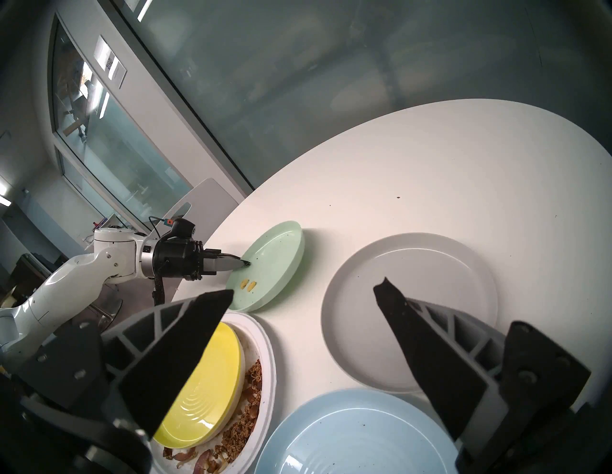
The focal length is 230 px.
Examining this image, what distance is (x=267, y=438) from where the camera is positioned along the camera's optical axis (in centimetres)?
21.1

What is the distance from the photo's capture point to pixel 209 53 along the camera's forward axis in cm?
85.2

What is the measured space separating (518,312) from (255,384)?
0.943 feet

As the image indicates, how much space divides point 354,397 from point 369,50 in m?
0.854

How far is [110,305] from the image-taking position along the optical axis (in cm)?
315.3

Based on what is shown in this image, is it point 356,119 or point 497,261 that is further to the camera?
point 356,119

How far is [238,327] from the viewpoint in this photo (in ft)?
1.089

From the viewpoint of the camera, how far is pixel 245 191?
1.358 metres

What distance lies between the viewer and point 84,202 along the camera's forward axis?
4.262 m

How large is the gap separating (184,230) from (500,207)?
50.5 centimetres

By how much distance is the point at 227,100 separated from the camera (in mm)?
1006

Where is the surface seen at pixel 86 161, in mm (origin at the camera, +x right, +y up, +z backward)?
(-3265, 1054, -2948)

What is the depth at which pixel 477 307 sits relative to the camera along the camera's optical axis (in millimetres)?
205

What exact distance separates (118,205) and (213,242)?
401.1cm

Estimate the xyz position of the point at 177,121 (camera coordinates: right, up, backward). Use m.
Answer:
(-0.650, 0.574, -1.126)

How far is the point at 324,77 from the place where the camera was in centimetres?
77.1

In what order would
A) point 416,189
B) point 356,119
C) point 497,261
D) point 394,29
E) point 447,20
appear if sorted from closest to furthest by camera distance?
point 497,261 < point 416,189 < point 447,20 < point 394,29 < point 356,119

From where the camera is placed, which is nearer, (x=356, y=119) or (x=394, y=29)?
(x=394, y=29)

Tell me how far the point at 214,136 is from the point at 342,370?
129.6 centimetres

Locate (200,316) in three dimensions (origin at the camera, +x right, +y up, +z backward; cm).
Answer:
(-3.8, -3.2, -8.3)

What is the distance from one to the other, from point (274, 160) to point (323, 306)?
1.012m

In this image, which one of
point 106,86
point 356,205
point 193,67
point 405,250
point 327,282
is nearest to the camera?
point 405,250

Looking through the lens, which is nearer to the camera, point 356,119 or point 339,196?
point 339,196
